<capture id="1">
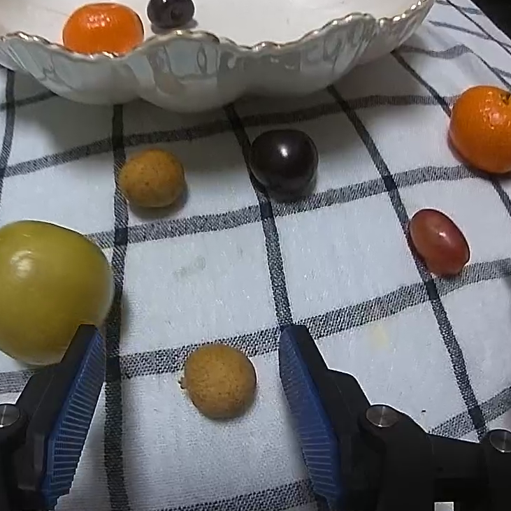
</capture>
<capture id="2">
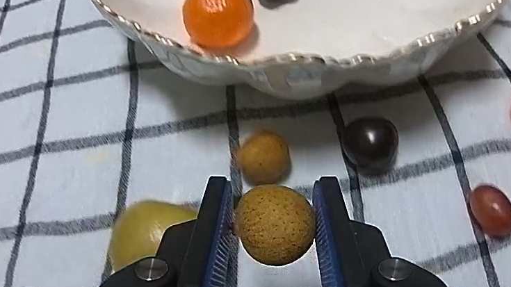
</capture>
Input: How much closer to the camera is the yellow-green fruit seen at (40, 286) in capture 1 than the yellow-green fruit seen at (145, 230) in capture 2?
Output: 2 inches
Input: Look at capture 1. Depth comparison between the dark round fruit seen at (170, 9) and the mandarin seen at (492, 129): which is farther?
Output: the dark round fruit
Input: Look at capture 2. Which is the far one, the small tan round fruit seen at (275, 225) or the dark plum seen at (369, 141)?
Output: the dark plum
